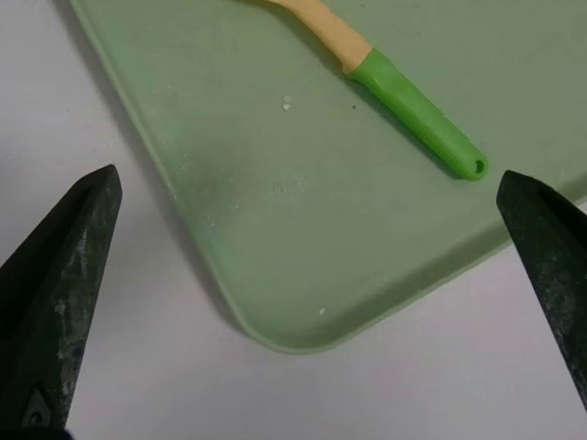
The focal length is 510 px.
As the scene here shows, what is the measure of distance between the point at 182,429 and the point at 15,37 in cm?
17.8

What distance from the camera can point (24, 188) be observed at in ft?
0.656

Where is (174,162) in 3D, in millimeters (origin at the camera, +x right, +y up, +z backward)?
(-50, 24, -210)

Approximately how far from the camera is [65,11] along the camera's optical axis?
198 mm

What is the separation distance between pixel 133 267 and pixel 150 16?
4.12 inches

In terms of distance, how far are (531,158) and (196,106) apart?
0.520 ft

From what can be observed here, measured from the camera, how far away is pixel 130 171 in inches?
8.22

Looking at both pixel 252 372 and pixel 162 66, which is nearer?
pixel 162 66

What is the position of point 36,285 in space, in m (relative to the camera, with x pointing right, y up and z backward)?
(-0.042, -0.011, -0.082)

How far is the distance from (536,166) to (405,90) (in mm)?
80

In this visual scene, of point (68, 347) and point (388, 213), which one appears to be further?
point (388, 213)

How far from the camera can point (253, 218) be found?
0.219 meters

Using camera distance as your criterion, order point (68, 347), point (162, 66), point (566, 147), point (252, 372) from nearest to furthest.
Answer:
point (68, 347) → point (162, 66) → point (252, 372) → point (566, 147)

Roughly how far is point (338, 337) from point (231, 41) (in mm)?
136

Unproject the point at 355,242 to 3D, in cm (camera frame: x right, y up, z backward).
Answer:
(2.7, -1.0, -23.0)

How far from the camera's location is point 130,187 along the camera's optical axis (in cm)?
20.9

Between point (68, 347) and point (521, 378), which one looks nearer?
point (68, 347)

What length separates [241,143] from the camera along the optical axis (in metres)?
0.215

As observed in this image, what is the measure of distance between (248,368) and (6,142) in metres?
0.139

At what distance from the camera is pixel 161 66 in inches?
8.08

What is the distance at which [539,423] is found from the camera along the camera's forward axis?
0.261 metres

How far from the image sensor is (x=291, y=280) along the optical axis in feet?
0.737

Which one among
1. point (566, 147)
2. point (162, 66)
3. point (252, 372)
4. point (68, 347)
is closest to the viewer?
point (68, 347)
